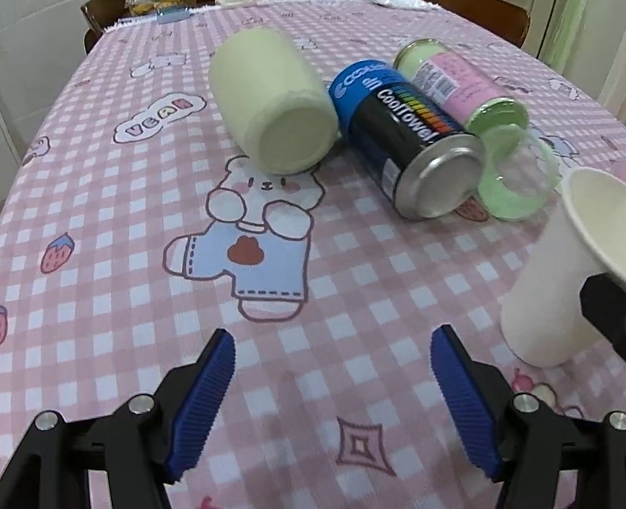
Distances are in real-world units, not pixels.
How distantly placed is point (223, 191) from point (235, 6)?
1.985 ft

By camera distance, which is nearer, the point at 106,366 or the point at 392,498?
the point at 392,498

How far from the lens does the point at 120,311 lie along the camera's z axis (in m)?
0.164

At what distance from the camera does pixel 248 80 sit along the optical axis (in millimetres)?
198

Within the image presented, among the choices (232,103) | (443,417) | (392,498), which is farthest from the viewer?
(232,103)

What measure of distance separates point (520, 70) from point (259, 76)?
494 millimetres

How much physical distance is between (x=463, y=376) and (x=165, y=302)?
0.145 meters

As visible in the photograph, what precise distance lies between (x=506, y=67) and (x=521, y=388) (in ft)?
1.710

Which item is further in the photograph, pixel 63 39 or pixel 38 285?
pixel 63 39

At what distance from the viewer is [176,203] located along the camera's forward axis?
0.706 feet

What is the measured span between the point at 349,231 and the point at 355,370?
0.085 m

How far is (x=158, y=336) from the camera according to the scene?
15.8 centimetres

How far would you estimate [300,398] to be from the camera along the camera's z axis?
144 millimetres

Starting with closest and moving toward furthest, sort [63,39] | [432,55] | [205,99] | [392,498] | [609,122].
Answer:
1. [392,498]
2. [432,55]
3. [205,99]
4. [609,122]
5. [63,39]

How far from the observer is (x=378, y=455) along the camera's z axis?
0.128 m

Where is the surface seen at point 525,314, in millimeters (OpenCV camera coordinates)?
(99, 29, 142)

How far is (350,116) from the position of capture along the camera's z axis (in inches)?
8.43

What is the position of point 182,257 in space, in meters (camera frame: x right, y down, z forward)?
(-0.074, 0.002, 0.189)

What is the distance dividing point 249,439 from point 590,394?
179mm

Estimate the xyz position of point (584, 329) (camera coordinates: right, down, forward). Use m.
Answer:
(0.112, 0.032, 0.112)

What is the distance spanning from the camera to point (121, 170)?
0.236 meters

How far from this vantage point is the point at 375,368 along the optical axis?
0.154 m

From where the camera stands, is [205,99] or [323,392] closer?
[323,392]
